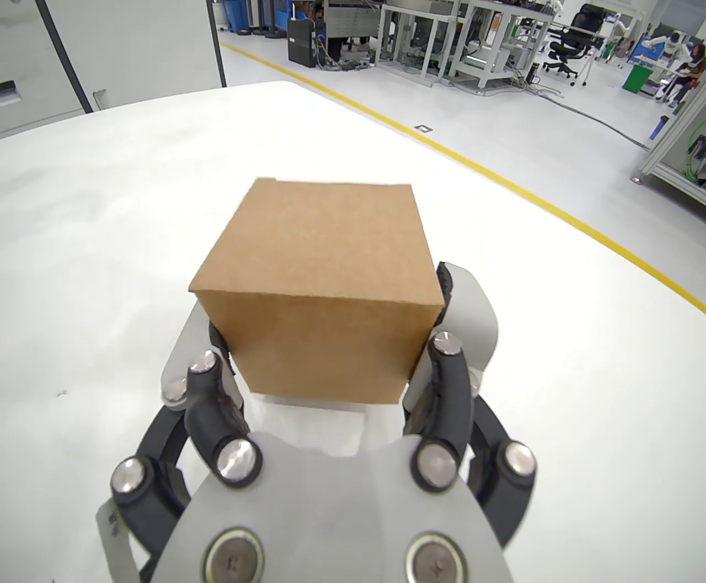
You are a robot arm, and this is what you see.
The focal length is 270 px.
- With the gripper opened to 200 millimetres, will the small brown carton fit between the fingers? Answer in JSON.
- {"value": true}
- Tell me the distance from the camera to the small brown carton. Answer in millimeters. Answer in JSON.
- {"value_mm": 85}
